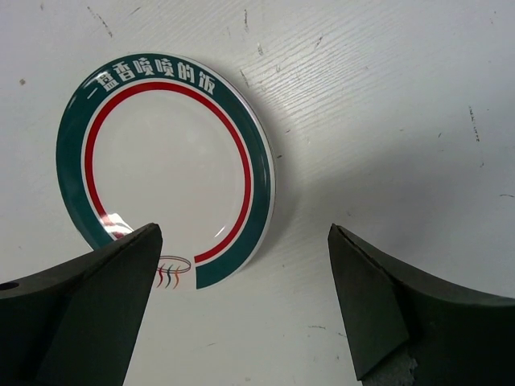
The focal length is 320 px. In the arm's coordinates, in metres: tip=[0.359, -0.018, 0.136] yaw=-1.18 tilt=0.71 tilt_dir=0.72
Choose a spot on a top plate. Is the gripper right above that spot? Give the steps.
Top plate: at (162, 145)
Where the gripper would land: (289, 187)
Error right in the image ~ -0.108 m
Error up in the image ~ 0.034 m
Image right, in the arm's axes = (cos(yaw), sin(yaw)) = (cos(-1.18), sin(-1.18)) = (0.381, -0.925)
Image up, in the arm's axes = (-sin(yaw), cos(yaw)) = (0.925, 0.381)
Move = error right * image right + error up * image up = -0.108 * (0.381, -0.925) + 0.034 * (0.925, 0.381) = (-0.010, 0.113) m
New position = tip + move = (0.359, -0.018) + (-0.010, 0.113) = (0.349, 0.095) m
Distance to move = sqrt((-0.010)**2 + 0.113**2) = 0.113 m
Lined up (within 0.02 m)? 0.113 >= 0.02, so no
